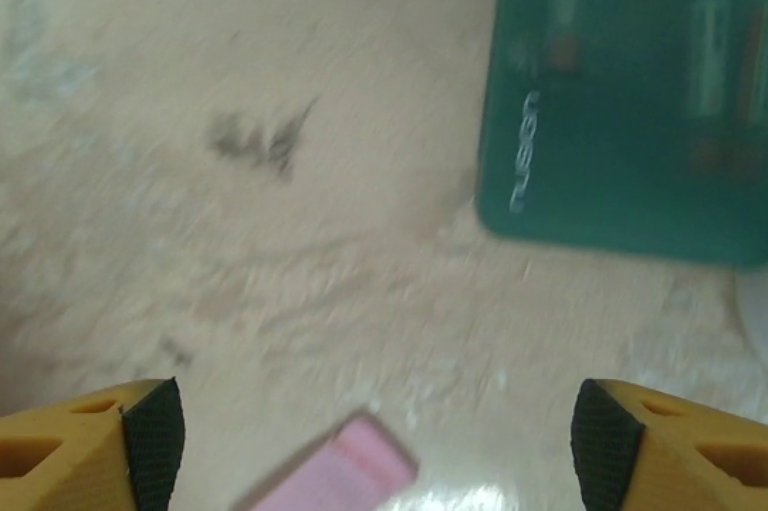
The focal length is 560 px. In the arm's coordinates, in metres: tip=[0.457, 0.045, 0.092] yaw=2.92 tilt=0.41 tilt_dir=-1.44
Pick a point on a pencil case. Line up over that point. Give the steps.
Pencil case: pixel (646, 80)
Where the gripper would land: (418, 310)
Offset right in the image ≈ 0.054 m
Offset up in the image ≈ 0.061 m
Image right, in the arm's axes = (cos(yaw), sin(yaw)) = (cos(2.92), sin(2.92)) = (-0.976, 0.220)
Image up, in the arm's axes = (-sin(yaw), cos(yaw)) = (-0.220, -0.976)
Move = offset right * image right + offset up * image up = 0.054 * (-0.976, 0.220) + 0.061 * (-0.220, -0.976) = (-0.066, -0.048) m
Goal = tip + move = (0.457, 0.045) + (-0.066, -0.048) = (0.391, -0.003) m
Length of the move = sqrt((-0.066)^2 + (-0.048)^2) = 0.082 m
Lined up before the move (within 0.02 m)? 0.082 >= 0.02, so no
